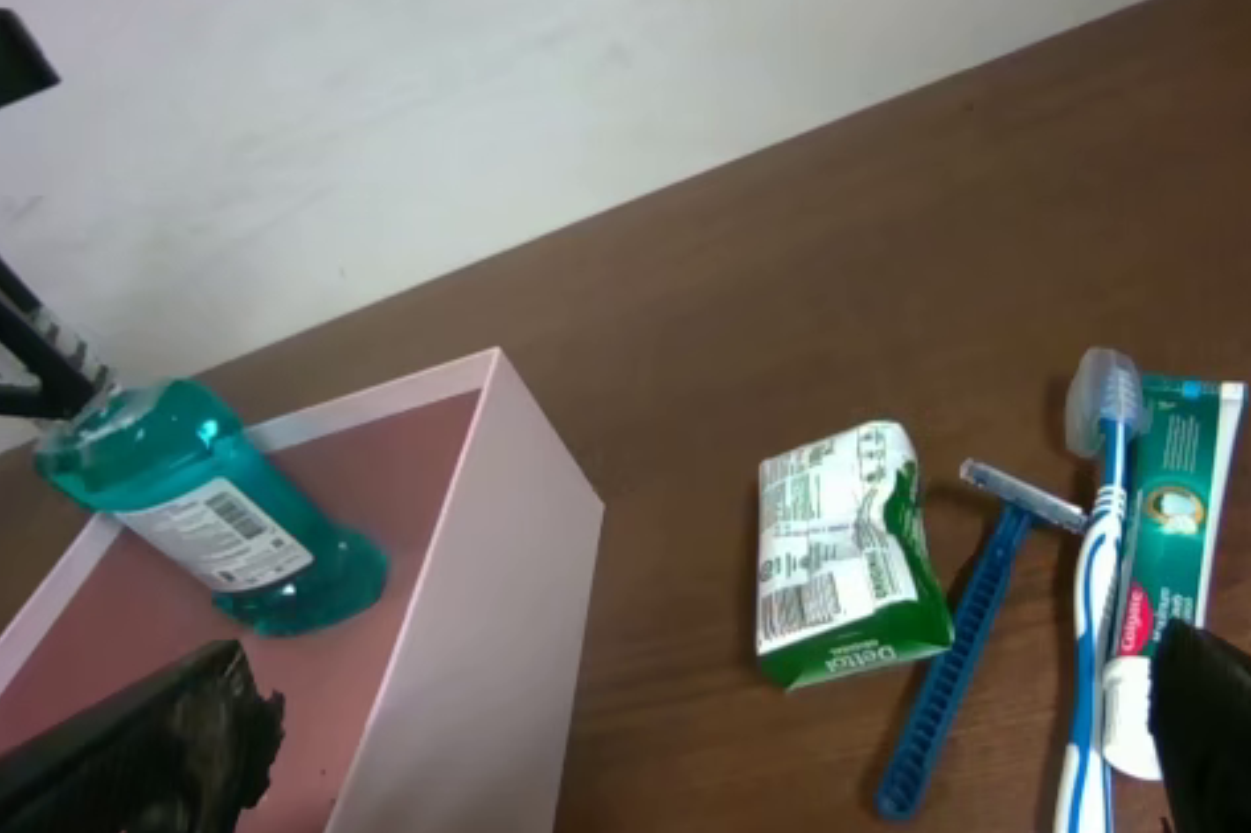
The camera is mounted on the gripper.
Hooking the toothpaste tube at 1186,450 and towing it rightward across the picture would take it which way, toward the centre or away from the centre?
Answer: away from the centre
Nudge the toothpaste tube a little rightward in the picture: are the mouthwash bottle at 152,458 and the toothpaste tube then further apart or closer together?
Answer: further apart
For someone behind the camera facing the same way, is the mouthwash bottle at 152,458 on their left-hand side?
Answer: yes
